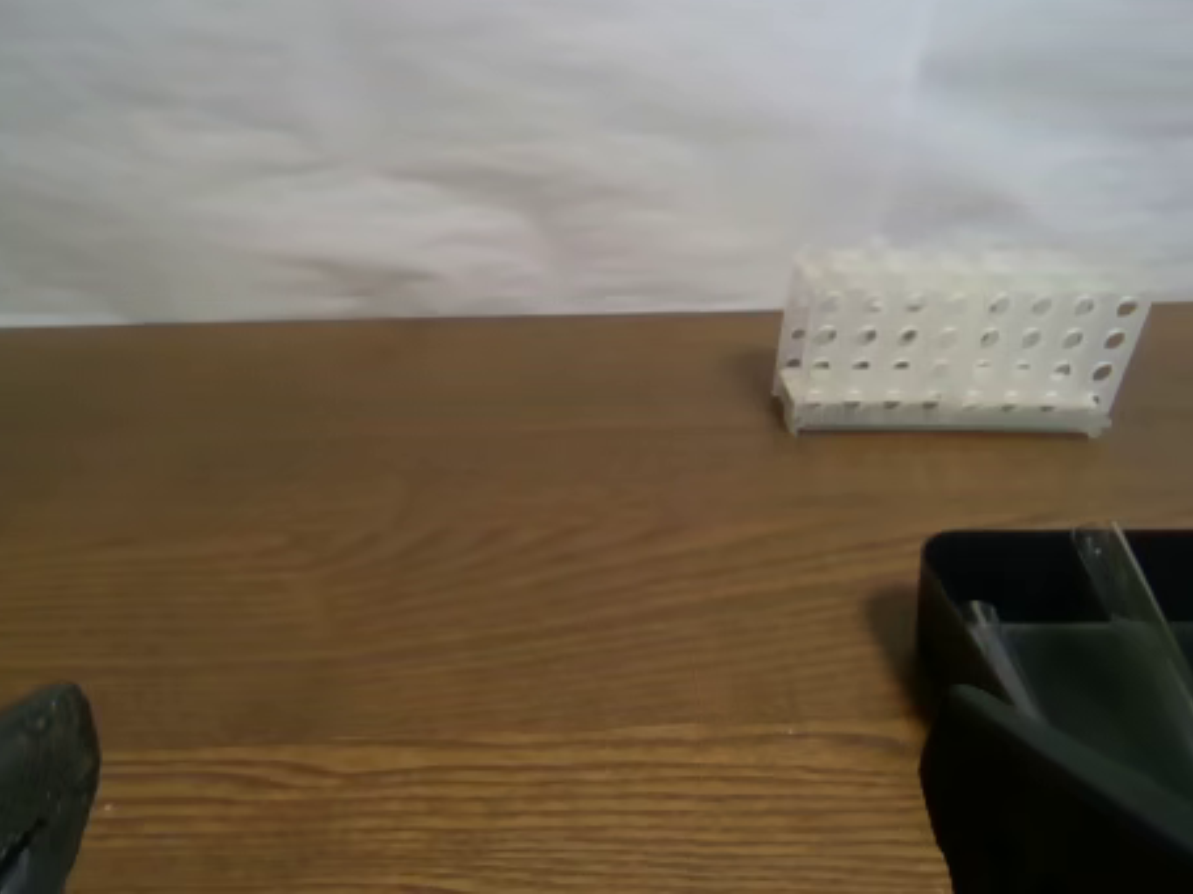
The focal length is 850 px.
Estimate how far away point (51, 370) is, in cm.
56.8
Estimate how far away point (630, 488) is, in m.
0.443
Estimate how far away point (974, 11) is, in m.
0.540
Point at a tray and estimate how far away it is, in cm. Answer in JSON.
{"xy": [995, 580], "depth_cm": 33.9}
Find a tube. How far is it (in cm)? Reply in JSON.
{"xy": [1165, 672], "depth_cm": 32.3}
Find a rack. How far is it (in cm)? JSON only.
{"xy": [953, 344], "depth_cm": 46.0}
